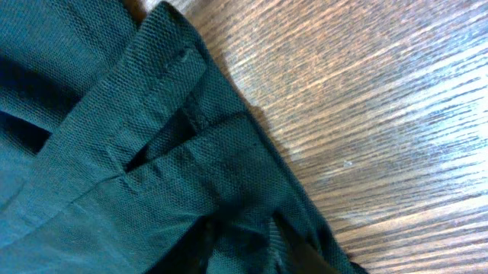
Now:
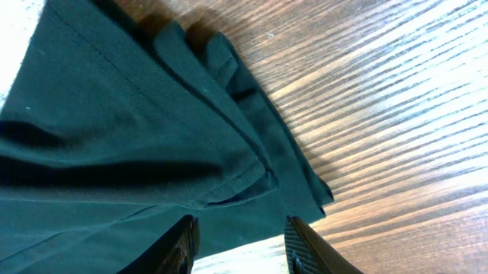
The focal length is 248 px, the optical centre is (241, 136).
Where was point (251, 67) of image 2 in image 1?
[315, 198]
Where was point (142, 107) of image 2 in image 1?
[167, 227]
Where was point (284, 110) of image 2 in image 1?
[359, 254]
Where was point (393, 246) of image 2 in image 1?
out of view
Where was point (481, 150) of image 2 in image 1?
out of view
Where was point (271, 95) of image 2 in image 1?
[341, 234]
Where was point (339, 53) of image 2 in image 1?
[459, 195]
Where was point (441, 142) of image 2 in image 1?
out of view
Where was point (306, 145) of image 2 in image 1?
out of view
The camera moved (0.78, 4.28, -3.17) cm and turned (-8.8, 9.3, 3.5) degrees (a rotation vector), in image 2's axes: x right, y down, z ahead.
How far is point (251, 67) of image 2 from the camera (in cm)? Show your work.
Match in image 1: (315, 198)
Lens distortion: small
Without the rotation = (315, 198) rotated by (8.8, -9.3, -3.5) degrees = (274, 154)
Disparity in y = 154 - 67 = 87 px
Pixels from centre = 154 - 136 = 18 px
Depth = (focal length * move down - pixels from centre * move ahead) / disparity = (248 * 4.28 - 18 * (-3.17)) / 87 = (1061.44 - (-57.06)) / 87 = 1118.5 / 87 = 12.9 cm
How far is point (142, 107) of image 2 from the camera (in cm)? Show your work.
Match in image 1: (167, 227)
Lens distortion: small
Without the rotation = (167, 227) rotated by (8.8, -9.3, -3.5) degrees = (130, 195)
Disparity in y = 195 - 107 = 88 px
Pixels from centre = 195 - 136 = 59 px
Depth = (focal length * move down - pixels from centre * move ahead) / disparity = (248 * 4.28 - 59 * (-3.17)) / 88 = (1061.44 - (-187.03)) / 88 = 1248.47 / 88 = 14.2 cm
